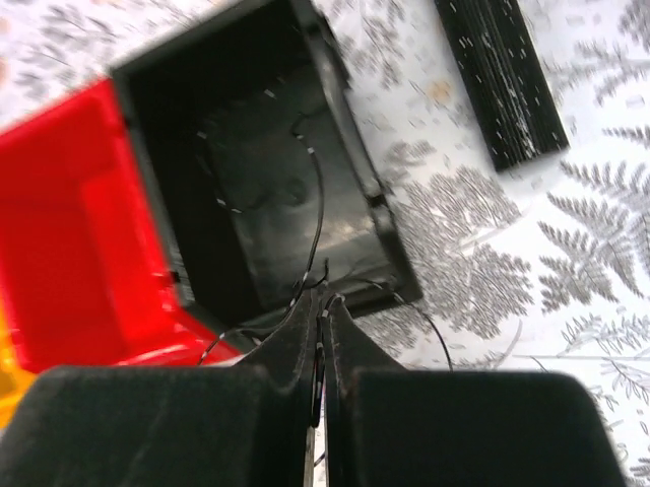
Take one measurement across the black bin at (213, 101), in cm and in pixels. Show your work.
Physical span ≈ 16.2 cm
Opposite edges: (208, 21), (295, 281)
Apparent span = √((295 − 208)² + (281 − 21)²) = 274 px
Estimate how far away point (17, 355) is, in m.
0.238
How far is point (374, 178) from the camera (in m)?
0.184
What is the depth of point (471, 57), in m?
0.220
